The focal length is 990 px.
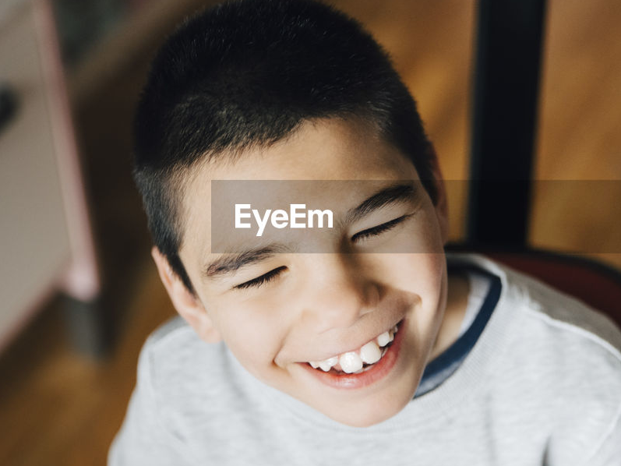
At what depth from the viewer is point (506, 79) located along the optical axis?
867mm

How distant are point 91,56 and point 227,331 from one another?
5.36 feet

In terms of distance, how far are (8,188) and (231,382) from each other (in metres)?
0.68

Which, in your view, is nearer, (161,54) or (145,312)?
(161,54)

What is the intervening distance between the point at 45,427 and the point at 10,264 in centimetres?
32

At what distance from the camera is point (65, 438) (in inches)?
62.4

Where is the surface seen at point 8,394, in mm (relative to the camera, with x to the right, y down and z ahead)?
(-496, 265, 1655)

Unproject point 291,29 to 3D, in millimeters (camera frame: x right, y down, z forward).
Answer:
(-12, -129, 624)

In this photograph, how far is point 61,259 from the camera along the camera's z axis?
1.52 meters

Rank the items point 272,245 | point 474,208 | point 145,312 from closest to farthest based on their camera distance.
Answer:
point 272,245 → point 474,208 → point 145,312

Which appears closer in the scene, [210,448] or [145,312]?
[210,448]

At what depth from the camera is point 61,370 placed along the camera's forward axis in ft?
5.52

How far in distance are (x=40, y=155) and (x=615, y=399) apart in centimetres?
94

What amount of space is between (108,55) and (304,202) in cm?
174

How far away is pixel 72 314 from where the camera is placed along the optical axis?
164 centimetres

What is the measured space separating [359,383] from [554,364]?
0.16 m

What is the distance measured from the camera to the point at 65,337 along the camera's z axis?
68.5 inches

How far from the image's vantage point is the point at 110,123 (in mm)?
2136

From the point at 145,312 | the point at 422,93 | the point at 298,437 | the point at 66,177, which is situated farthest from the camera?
the point at 422,93

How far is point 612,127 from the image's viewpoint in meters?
2.07

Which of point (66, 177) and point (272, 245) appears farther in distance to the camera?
point (66, 177)

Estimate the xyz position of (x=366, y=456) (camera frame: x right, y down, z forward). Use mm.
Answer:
(43, 171, 758)

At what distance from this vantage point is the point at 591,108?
212 cm
